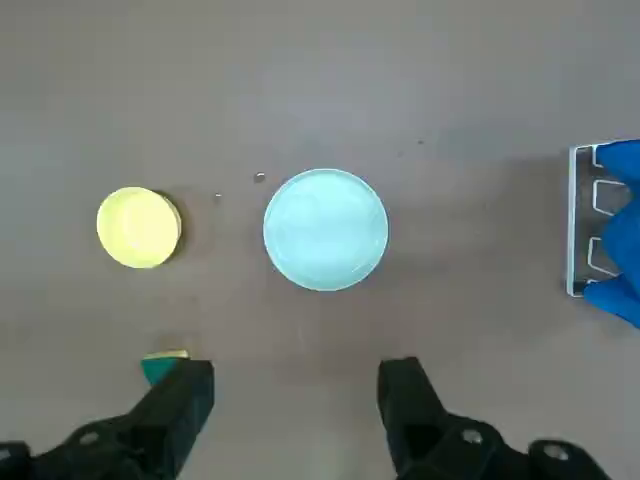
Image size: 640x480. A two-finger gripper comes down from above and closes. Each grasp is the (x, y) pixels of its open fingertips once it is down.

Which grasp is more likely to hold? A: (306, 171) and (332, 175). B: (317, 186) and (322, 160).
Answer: B

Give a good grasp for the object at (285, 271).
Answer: [[366, 235], [392, 238]]

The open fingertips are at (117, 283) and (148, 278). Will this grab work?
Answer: No

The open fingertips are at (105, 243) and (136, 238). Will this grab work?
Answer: Yes

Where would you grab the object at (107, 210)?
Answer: [[150, 242], [156, 273]]

